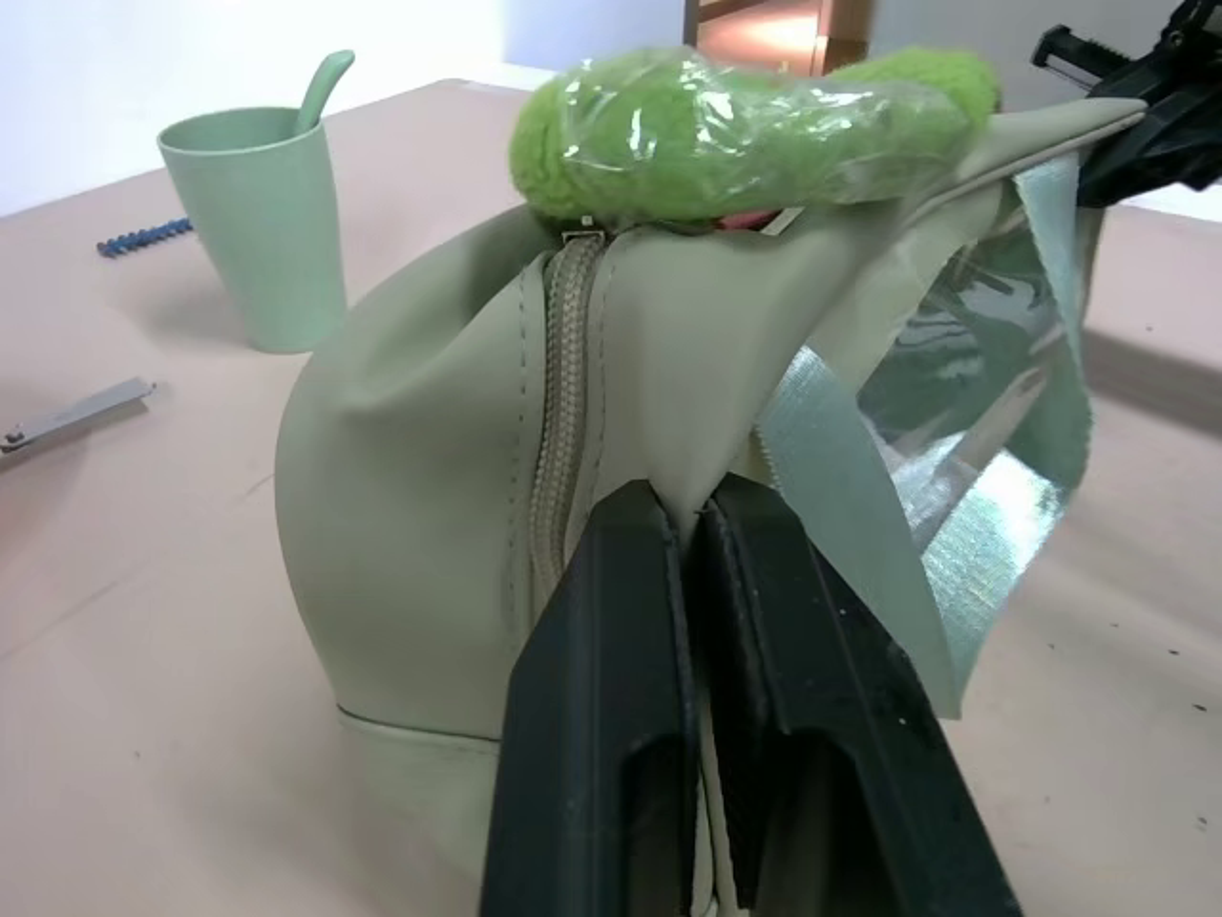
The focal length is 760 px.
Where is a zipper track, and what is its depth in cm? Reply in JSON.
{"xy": [575, 266], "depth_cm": 11.3}
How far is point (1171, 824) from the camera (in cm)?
19.5
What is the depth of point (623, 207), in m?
0.114
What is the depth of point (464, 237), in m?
0.138
